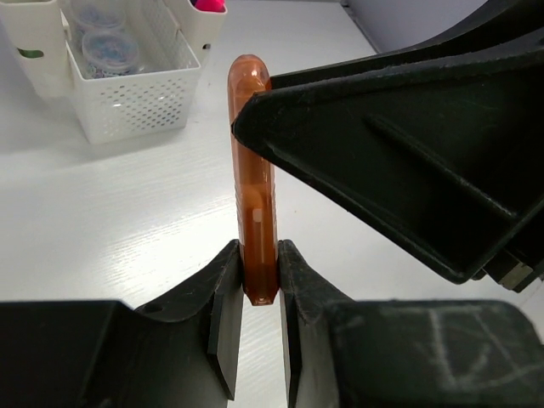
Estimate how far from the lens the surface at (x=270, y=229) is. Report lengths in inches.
4.7
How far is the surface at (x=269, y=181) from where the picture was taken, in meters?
0.111
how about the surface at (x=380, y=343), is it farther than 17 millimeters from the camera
yes
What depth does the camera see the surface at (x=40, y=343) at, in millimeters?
32
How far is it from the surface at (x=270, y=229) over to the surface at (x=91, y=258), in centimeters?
27.4
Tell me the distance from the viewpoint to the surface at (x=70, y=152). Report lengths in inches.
14.3
